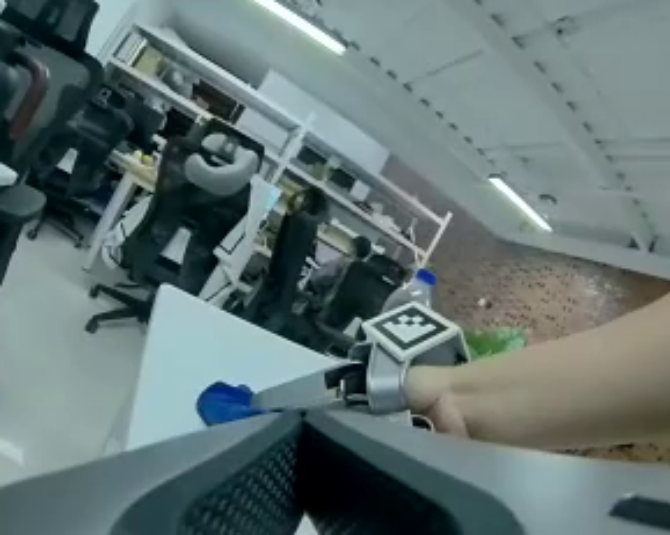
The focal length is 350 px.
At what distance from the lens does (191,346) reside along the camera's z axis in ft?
1.319

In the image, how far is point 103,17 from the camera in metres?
1.965

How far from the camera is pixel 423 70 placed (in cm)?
312.4

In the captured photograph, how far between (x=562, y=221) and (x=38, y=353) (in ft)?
18.207

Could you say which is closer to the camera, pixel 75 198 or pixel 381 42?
pixel 75 198

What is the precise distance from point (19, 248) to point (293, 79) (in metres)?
3.301

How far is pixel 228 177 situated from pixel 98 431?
1155 mm

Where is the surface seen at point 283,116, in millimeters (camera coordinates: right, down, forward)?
(-480, -1474, 3181)

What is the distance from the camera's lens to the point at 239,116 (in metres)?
4.997

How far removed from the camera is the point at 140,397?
10.40 inches

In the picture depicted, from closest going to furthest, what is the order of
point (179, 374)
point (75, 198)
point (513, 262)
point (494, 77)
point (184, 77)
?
point (179, 374) < point (75, 198) < point (494, 77) < point (184, 77) < point (513, 262)

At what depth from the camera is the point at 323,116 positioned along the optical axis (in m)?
4.310

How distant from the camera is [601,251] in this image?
3.840 metres

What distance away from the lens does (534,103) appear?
268.1 cm

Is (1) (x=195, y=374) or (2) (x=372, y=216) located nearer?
(1) (x=195, y=374)

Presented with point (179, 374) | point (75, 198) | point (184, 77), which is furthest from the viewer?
point (184, 77)

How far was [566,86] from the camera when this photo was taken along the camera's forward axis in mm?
2280

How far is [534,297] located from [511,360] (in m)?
4.830

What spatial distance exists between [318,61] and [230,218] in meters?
3.055

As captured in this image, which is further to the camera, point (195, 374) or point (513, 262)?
point (513, 262)

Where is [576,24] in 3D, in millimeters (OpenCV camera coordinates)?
(1576, -1482, 1704)

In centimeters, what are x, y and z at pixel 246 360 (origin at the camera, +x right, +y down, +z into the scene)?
(-11.8, 12.9, 46.2)

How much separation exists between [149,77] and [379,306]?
281.7 cm
